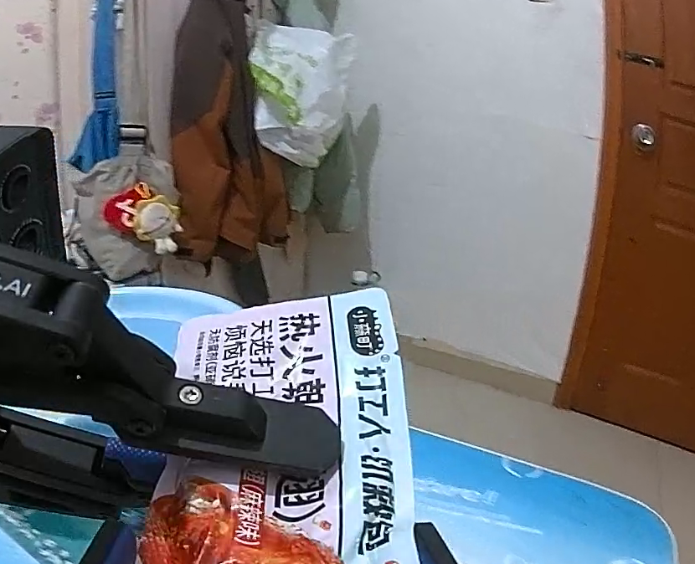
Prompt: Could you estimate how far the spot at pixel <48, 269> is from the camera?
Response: The estimated depth of the spot at pixel <48, 269> from the camera is 0.076 metres.

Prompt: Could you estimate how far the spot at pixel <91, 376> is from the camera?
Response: The estimated depth of the spot at pixel <91, 376> from the camera is 0.090 metres.

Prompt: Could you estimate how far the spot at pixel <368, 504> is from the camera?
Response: The estimated depth of the spot at pixel <368, 504> from the camera is 0.109 metres.

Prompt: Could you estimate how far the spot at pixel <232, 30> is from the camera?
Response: The estimated depth of the spot at pixel <232, 30> from the camera is 1.115 metres.

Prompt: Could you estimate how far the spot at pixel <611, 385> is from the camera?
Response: The estimated depth of the spot at pixel <611, 385> from the camera is 1.468 metres.

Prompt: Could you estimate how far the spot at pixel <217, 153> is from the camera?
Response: The estimated depth of the spot at pixel <217, 153> from the camera is 1.157 metres.

